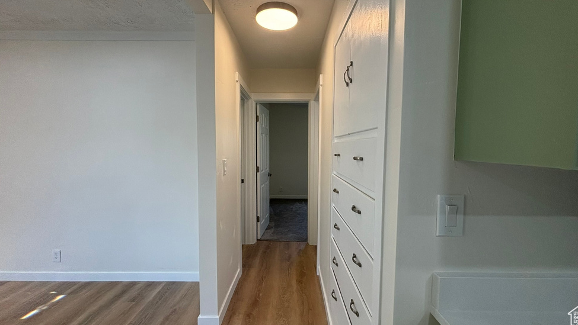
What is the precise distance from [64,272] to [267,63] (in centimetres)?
304

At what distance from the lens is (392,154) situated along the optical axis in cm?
68

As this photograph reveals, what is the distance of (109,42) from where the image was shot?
86.1 inches

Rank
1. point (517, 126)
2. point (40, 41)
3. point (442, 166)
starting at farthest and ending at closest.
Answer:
point (40, 41), point (442, 166), point (517, 126)

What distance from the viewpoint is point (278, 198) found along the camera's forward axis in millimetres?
6028

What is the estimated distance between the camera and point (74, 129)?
2.22m

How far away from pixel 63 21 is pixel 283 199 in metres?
4.83

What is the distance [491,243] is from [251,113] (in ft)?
9.05

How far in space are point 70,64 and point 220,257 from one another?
2.24 meters

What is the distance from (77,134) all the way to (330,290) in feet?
8.61

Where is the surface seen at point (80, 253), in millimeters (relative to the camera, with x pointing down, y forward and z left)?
(885, 2323, 2024)

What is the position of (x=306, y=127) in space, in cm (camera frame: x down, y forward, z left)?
(-87, 586, -44)

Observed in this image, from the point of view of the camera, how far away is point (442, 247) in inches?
26.3

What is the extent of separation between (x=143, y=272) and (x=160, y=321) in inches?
27.8

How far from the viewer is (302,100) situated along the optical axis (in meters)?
3.12

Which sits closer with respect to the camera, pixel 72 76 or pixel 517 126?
pixel 517 126

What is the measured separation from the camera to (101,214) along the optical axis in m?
2.29

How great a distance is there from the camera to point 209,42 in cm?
157

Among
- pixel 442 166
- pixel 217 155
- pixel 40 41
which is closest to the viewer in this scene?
pixel 442 166

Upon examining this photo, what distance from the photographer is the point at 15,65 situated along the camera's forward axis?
2.17m

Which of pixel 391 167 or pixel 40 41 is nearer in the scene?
pixel 391 167

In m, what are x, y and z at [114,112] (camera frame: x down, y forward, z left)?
(-0.47, 2.22, 1.63)

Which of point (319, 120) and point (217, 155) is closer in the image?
point (217, 155)
